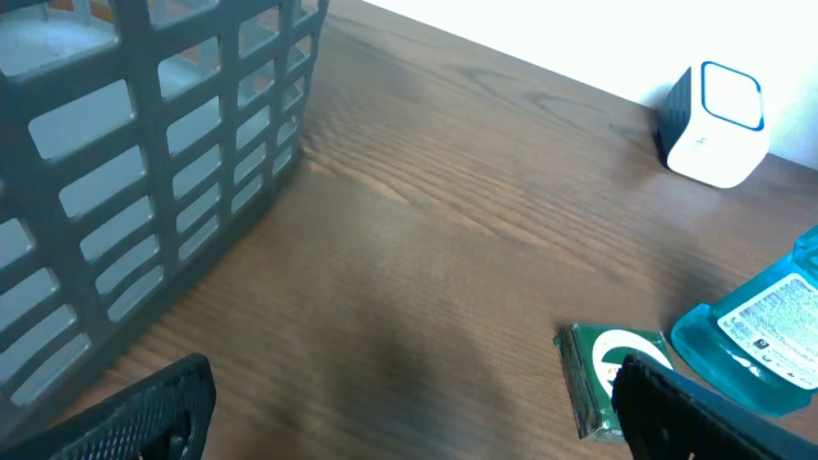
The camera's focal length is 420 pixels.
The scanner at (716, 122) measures 5 inches across.
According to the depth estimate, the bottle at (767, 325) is 9 inches from the camera.
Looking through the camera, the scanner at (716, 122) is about 17 inches away.
